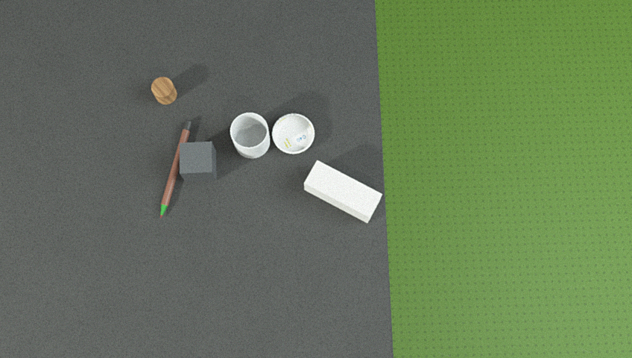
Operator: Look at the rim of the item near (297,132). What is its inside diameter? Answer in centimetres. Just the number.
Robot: 5.1
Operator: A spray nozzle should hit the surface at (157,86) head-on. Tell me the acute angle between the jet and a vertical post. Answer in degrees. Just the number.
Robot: 0
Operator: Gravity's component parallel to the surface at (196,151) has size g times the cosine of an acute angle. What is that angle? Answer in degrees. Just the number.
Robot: 90
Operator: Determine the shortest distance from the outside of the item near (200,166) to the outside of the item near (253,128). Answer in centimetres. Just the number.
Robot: 2.6
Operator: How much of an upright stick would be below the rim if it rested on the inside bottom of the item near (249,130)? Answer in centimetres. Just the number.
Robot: 4.1
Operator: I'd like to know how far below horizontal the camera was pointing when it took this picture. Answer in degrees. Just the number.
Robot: 75
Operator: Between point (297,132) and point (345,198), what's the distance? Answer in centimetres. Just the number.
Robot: 11.9
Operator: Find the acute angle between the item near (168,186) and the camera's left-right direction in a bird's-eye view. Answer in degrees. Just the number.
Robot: 77
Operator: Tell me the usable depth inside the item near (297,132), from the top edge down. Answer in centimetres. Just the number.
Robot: 1.0
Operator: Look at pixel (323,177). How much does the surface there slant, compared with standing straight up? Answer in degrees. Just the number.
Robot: 90
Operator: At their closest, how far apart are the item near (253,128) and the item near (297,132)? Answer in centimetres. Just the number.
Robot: 0.4
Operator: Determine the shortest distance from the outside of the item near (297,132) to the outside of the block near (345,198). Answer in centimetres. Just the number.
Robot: 2.6
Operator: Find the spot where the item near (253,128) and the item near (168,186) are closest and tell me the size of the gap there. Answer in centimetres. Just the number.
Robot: 6.0
